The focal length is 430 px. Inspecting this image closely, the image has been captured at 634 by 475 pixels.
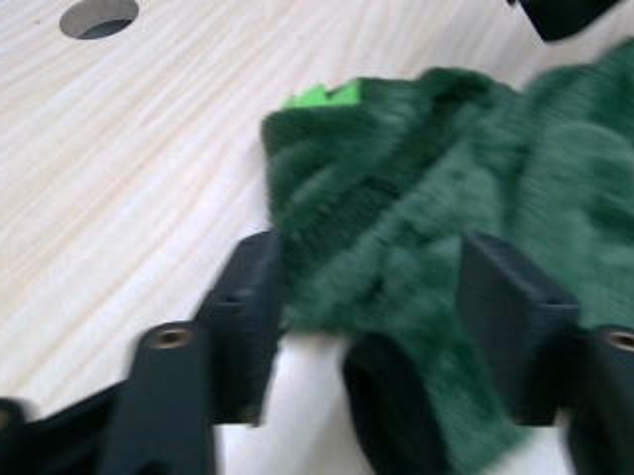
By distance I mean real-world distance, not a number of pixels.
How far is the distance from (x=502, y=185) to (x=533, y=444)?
0.087 metres

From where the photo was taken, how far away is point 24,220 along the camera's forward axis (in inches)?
7.76

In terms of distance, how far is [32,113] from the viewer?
23.4 centimetres

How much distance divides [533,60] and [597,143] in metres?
0.125

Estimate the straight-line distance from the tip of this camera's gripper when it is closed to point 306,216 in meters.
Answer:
0.050

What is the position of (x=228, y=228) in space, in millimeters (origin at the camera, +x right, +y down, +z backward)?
(-38, -4, -189)

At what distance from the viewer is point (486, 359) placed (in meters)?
0.084

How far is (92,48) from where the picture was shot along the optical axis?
0.261 metres

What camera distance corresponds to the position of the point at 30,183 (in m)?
0.208

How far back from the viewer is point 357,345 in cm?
10.1

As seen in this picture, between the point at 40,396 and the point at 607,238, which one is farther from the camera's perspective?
the point at 40,396

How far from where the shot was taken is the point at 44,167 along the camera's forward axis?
0.213m

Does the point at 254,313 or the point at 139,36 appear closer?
the point at 254,313

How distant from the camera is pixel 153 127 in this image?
0.732 feet

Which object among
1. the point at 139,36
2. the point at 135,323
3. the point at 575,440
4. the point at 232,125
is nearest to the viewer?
the point at 575,440

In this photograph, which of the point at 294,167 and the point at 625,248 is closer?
the point at 625,248

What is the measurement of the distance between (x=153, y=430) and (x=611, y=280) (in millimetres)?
125

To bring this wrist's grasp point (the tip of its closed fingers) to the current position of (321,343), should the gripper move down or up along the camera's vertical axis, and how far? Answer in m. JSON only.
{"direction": "down", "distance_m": 0.032}

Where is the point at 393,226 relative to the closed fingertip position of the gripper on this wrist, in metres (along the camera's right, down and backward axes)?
(0.013, -0.011, -0.036)

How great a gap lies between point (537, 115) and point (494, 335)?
0.107 m

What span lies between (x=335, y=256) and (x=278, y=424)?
61 millimetres

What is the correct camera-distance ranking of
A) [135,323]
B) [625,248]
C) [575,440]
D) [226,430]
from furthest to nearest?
1. [135,323]
2. [226,430]
3. [625,248]
4. [575,440]

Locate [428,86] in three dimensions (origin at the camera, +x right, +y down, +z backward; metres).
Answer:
(0.047, -0.063, -0.178)

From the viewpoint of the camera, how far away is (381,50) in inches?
9.66

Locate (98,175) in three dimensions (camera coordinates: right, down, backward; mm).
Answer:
(-104, -30, -209)

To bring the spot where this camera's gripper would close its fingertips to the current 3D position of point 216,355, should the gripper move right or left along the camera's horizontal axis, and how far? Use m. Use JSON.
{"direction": "left", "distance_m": 0.031}

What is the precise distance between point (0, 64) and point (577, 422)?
325 millimetres
